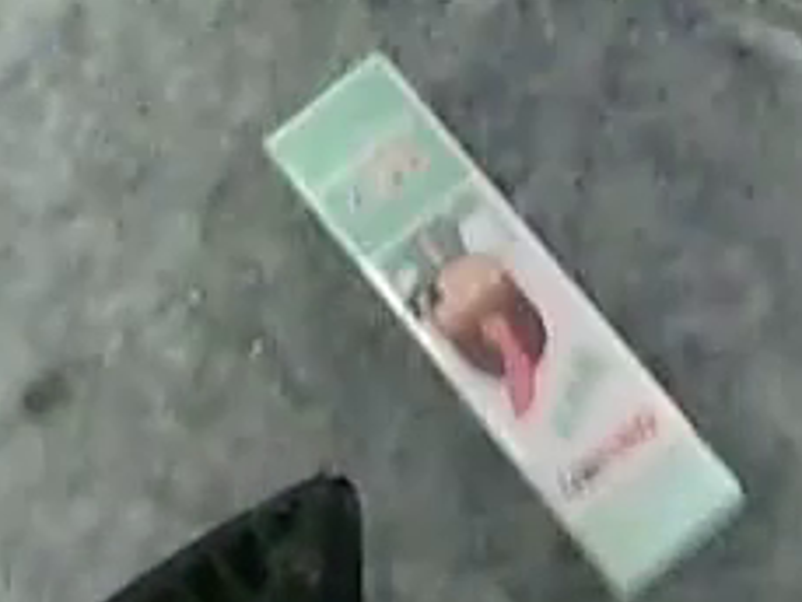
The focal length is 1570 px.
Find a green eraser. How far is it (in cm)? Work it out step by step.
Position in the image: (523, 348)
Opposite edges: (319, 95), (687, 549)
Size in the image = √((687 − 319)² + (549 − 95)²) = 584 px
True size ≈ 6.8 cm
Distance = focal length × true size ÷ size in the image = 1570 × 6.8 ÷ 584 = 18.3 cm
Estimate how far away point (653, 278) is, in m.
0.18
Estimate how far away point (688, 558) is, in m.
0.17
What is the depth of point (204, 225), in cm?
18.7
